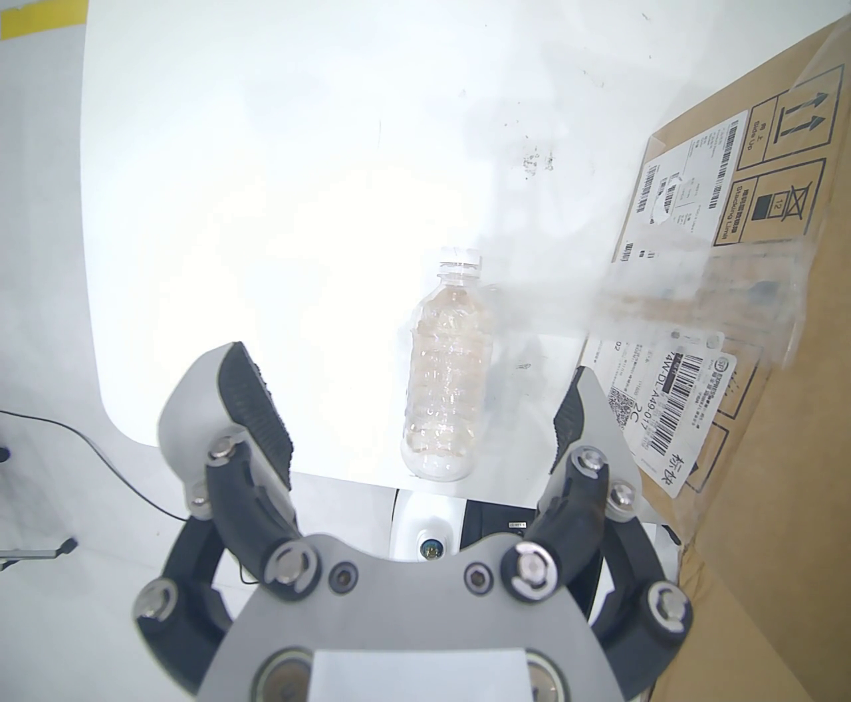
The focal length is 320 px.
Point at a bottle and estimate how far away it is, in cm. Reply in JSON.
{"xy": [450, 357], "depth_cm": 22.8}
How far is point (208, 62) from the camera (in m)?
0.239
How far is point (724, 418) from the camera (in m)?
0.127
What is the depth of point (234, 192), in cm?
26.4
